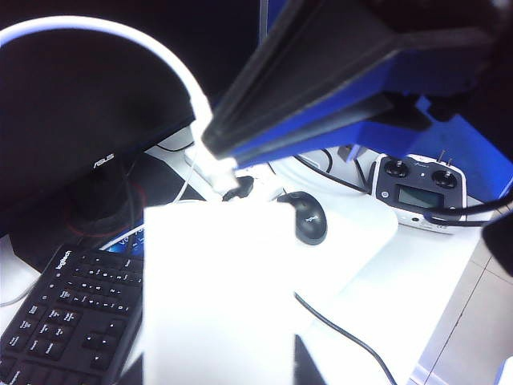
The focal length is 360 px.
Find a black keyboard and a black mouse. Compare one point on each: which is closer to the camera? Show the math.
Black keyboard: at (70, 336), depth ~ 41.3 cm
Black mouse: at (310, 216), depth ~ 55.9 cm
Depths: 41.3 < 55.9
Closer: black keyboard
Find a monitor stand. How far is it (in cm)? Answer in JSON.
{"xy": [88, 212], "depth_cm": 54.2}
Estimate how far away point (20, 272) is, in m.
0.502
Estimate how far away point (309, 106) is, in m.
0.103
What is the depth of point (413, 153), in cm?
72.3
